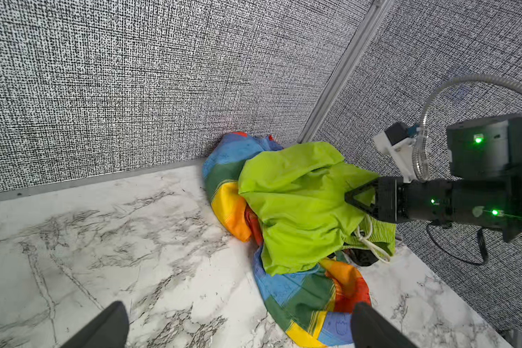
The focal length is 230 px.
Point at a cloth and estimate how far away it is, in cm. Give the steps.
Pixel: (295, 183)
Endpoints: (294, 145), (331, 253)
Size in pixels = √((331 − 294)² + (253 − 145)²) = 114 px
Real size ≈ 23.9 cm
Distance = focal length × real size / size in pixels = 230 × 23.9 / 114 = 48.2 cm
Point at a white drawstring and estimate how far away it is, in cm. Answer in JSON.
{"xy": [374, 248], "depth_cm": 43.5}
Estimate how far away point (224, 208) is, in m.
0.47
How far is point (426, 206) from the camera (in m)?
0.33
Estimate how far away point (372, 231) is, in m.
0.44
